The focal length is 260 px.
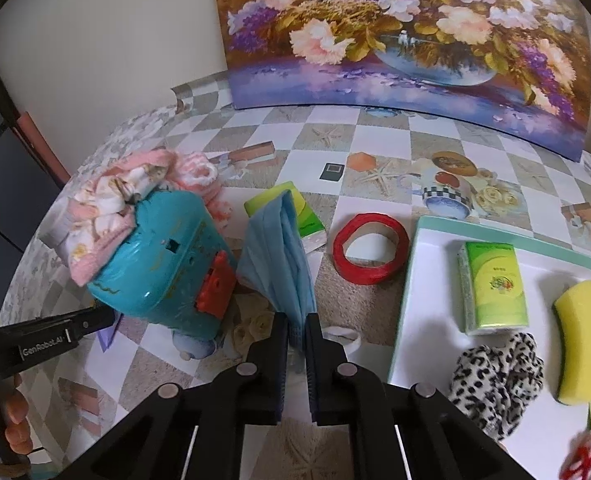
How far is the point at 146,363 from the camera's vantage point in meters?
0.168

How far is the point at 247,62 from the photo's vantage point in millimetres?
317

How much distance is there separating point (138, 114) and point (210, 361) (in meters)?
0.710

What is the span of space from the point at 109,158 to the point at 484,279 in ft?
2.125

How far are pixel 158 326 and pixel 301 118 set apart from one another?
0.301 m

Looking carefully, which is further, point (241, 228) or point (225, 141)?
point (225, 141)

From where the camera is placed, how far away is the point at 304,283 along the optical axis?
0.375 ft

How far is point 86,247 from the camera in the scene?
9.9 cm

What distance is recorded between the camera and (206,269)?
14.8 centimetres

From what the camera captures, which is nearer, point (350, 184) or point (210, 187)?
point (210, 187)

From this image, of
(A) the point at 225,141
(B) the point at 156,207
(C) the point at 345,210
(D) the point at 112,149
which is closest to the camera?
(B) the point at 156,207

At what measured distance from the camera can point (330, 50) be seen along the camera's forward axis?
273mm

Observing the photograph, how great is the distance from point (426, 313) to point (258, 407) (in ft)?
0.440

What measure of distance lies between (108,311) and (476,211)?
0.343 meters

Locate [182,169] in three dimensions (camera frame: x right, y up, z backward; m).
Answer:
(-0.082, 0.052, -0.167)

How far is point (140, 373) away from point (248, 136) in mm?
302

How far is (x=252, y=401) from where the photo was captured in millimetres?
65

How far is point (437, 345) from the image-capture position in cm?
13.7

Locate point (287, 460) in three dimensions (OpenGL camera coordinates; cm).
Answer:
(-0.5, -13.9, -11.5)

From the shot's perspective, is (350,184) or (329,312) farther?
(350,184)

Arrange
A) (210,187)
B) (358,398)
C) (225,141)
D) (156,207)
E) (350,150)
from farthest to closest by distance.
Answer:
(225,141)
(350,150)
(210,187)
(156,207)
(358,398)

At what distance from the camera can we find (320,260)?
0.194 m

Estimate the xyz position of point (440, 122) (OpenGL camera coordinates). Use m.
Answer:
(0.191, 0.157, -0.270)
